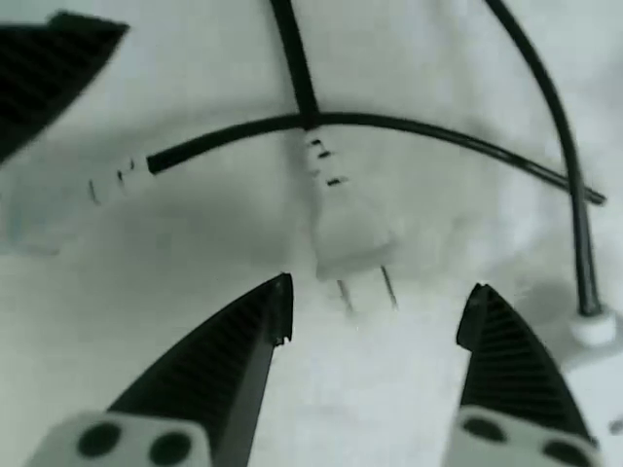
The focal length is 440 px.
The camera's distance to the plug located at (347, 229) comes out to 13.0 centimeters.
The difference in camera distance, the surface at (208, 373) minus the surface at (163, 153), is -2.7 centimeters.
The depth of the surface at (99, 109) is 11.9 centimeters.
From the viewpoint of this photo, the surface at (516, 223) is 13.3 centimeters away.
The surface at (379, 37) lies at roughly 12.0 centimeters from the camera.
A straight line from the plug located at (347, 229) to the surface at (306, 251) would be 1.4 centimeters long.
